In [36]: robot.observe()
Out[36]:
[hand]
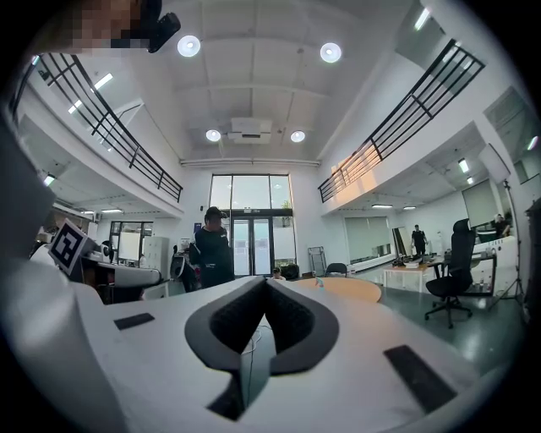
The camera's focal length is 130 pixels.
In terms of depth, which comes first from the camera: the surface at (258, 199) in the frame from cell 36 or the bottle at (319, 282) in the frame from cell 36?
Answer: bottle at (319, 282) in the frame from cell 36
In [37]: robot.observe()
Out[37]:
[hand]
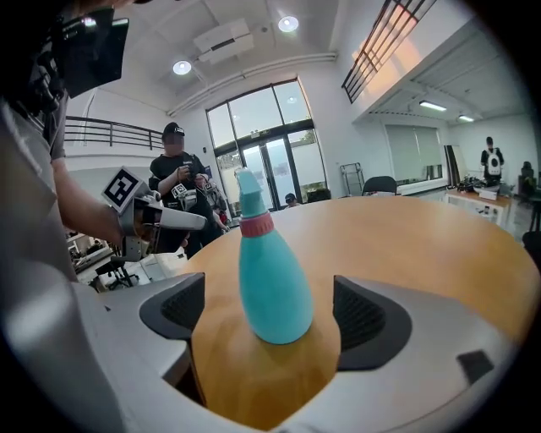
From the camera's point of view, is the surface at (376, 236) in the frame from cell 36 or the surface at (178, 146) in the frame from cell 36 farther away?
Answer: surface at (376, 236) in the frame from cell 36
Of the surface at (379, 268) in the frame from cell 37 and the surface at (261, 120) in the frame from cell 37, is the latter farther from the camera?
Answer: Yes
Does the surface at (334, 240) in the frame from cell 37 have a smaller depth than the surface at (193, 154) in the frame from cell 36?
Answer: Yes
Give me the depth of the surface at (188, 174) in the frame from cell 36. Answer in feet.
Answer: 16.0
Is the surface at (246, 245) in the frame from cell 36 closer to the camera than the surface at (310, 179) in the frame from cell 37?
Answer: No
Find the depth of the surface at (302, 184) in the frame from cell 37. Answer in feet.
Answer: 12.7
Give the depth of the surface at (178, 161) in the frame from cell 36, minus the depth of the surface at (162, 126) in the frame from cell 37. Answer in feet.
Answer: 4.3
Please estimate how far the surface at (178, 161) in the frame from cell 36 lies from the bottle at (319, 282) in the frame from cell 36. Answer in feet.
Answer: 19.8
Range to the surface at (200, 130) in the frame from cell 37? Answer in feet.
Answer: 12.2
